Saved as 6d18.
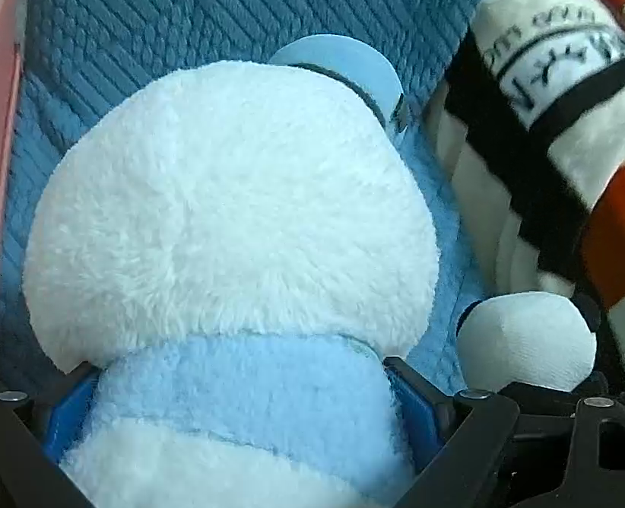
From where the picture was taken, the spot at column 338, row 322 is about five inches away.
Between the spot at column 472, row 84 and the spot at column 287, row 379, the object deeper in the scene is the spot at column 472, row 84.
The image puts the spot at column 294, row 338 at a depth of five inches.
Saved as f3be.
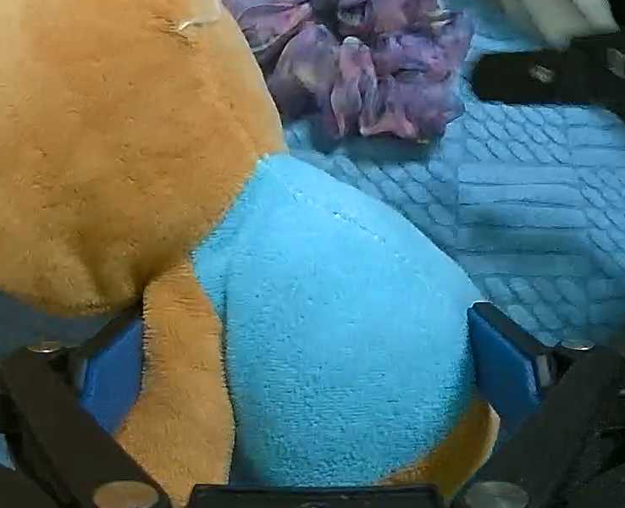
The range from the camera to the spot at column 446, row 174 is twelve inches.
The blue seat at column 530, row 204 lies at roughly eleven inches from the camera.
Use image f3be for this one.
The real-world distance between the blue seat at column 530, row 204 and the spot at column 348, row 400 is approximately eight inches.
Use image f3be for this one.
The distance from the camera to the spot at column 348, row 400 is five inches.
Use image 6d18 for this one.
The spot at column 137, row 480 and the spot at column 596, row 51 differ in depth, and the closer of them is the spot at column 137, row 480.
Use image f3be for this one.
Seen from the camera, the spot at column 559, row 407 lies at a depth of three inches.
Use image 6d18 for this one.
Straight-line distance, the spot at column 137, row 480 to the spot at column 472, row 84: nineteen inches.
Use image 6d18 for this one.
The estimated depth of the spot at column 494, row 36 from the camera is nineteen inches.
